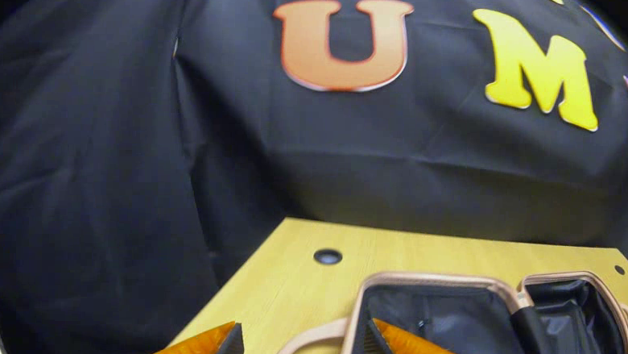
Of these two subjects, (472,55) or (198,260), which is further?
(198,260)

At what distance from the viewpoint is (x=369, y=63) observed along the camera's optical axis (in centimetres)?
47.8

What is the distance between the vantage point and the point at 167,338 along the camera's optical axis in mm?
508

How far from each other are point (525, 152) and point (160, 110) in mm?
811

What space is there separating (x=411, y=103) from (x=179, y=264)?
679 millimetres

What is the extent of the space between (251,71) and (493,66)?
521mm

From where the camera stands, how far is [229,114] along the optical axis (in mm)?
558

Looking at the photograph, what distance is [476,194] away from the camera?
469mm

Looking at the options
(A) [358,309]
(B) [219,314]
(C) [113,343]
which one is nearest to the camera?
(A) [358,309]

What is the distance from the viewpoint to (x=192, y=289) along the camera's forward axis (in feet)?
1.905

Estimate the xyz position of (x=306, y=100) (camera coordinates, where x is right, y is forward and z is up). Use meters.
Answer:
(-0.015, 0.522, 0.184)

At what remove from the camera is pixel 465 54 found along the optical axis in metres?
0.413

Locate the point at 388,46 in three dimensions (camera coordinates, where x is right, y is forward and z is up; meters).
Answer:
(0.151, 0.458, 0.315)

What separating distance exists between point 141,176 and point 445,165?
0.651m

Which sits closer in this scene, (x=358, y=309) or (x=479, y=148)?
(x=358, y=309)

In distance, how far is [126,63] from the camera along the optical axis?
426 millimetres

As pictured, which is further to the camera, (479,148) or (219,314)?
(479,148)

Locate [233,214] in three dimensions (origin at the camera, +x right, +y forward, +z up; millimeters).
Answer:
(-206, 626, -102)

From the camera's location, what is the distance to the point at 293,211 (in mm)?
596

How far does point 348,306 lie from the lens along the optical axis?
29.5 cm

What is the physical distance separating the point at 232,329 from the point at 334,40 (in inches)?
22.54

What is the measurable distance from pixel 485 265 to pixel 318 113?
0.474m

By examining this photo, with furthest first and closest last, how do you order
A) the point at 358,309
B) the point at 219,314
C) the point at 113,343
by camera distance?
the point at 113,343 → the point at 219,314 → the point at 358,309
